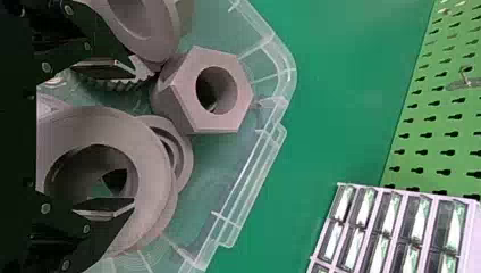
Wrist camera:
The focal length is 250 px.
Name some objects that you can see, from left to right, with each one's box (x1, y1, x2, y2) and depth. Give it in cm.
- clear plastic bin: [39, 0, 297, 273]; 24.3 cm
- gray plastic ring: [77, 0, 180, 63]; 23.3 cm
- gray plastic gear: [79, 55, 155, 92]; 26.3 cm
- gray plastic ring: [137, 115, 194, 191]; 27.3 cm
- gray hex nut: [151, 47, 253, 134]; 31.3 cm
- green pegboard: [381, 0, 481, 196]; 57.3 cm

